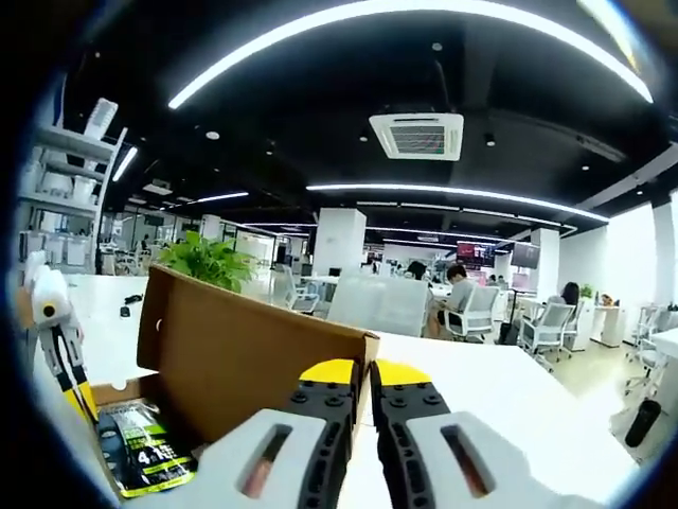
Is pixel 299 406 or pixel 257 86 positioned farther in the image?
pixel 257 86

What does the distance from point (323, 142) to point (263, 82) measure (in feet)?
4.176

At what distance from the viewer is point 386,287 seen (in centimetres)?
104.5

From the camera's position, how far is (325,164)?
3336mm

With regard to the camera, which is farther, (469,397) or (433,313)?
(433,313)

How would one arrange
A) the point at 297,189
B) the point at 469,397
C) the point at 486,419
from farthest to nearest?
the point at 297,189 → the point at 469,397 → the point at 486,419

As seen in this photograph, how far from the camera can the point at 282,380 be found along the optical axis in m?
0.153

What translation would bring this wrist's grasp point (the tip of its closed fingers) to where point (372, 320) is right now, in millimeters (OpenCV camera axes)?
(59, 231, 872)

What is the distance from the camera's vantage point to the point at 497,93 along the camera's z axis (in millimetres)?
1356

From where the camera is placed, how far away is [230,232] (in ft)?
16.807

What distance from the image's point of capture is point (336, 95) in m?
1.808

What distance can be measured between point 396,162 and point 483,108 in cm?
161.0

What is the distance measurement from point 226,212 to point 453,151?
535.8 centimetres

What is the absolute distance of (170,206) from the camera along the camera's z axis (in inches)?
173.51

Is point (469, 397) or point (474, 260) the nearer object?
point (469, 397)

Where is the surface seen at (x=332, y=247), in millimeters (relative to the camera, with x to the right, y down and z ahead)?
(-538, -235, 4818)

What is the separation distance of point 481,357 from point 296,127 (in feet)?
9.506

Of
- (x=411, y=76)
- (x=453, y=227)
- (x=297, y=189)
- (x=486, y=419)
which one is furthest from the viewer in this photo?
(x=453, y=227)

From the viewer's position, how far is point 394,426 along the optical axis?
0.055 metres

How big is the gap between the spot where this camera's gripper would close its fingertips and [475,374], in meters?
0.591

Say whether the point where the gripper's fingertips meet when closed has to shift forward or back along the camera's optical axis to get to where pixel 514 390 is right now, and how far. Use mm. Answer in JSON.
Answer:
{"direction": "forward", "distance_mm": 267}

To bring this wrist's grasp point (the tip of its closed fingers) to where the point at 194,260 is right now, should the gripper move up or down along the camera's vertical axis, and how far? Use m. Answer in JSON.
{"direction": "up", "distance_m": 0.050}

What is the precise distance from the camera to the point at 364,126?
230.1cm

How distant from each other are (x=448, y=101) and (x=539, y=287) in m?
4.959

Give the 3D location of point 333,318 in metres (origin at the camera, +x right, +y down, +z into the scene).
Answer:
(-0.114, 0.289, 1.043)

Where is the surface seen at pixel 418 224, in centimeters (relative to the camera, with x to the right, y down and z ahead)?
(147.6, -81.4, 514.8)

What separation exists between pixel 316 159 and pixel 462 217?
3707 millimetres
